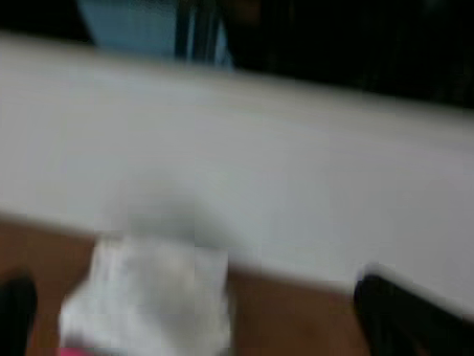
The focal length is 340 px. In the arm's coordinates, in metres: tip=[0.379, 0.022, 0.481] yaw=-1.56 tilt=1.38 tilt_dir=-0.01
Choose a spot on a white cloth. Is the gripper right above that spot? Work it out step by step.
White cloth: pixel (148, 297)
Going straight down, the gripper lands: below the picture
Offset right in the picture ≈ -0.023 m
Offset up in the picture ≈ 0.213 m
Picture right, in the arm's axes = (cos(yaw), sin(yaw)) = (cos(-1.56), sin(-1.56)) = (0.011, -1.000)
Picture up, in the arm's axes = (-sin(yaw), cos(yaw)) = (1.000, 0.011)
Move = offset right * picture right + offset up * picture up = -0.023 * (0.011, -1.000) + 0.213 * (1.000, 0.011) = (0.213, 0.025) m
Goal = tip + move = (0.379, 0.022) + (0.213, 0.025) = (0.592, 0.047) m
Length of the move = sqrt(0.213^2 + 0.025^2) = 0.214 m
Lined up (within 0.02 m)? 0.214 >= 0.02, so no
